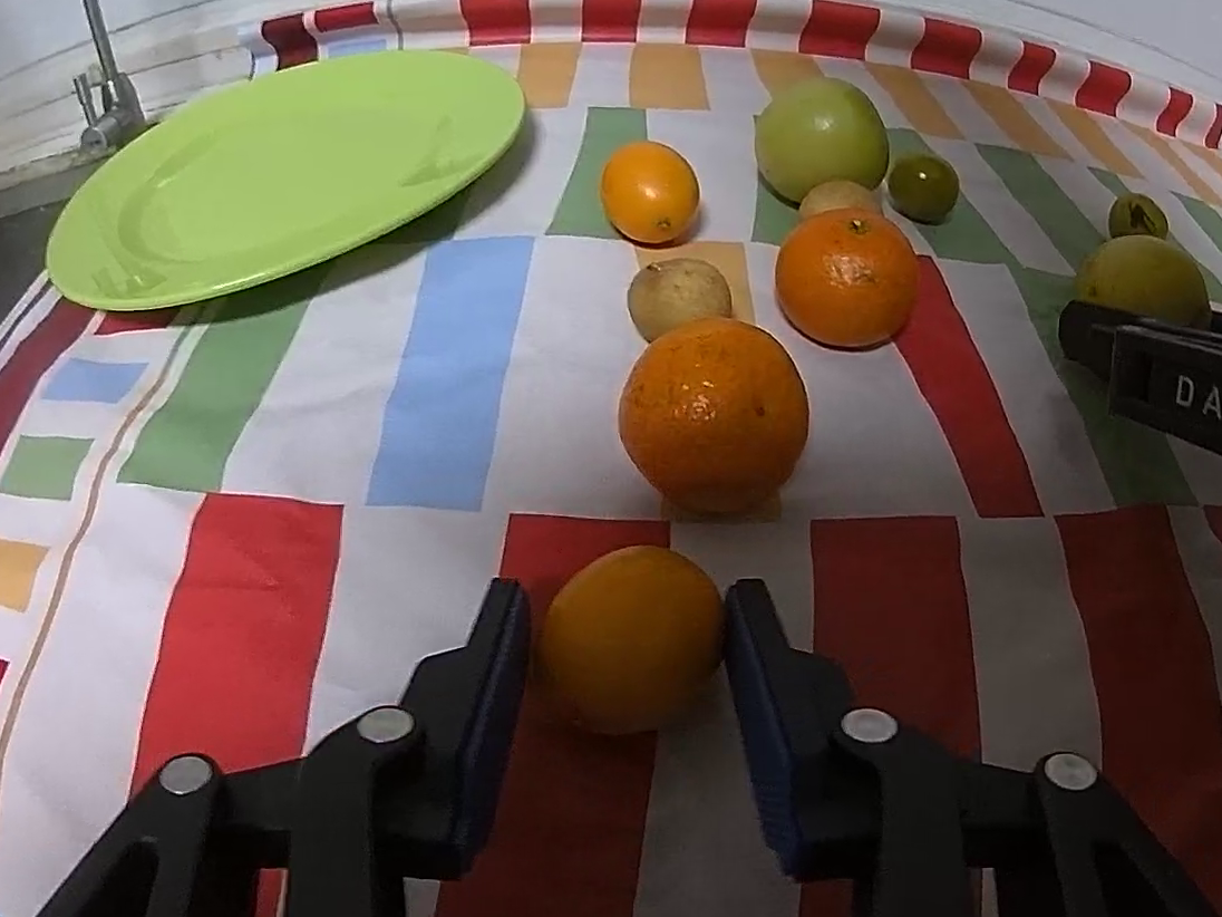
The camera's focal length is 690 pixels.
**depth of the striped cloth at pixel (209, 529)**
14.6cm

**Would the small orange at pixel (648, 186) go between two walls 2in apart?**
yes

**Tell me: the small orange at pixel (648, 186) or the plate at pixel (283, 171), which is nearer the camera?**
the small orange

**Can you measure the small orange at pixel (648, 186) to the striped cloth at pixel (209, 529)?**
16.2cm

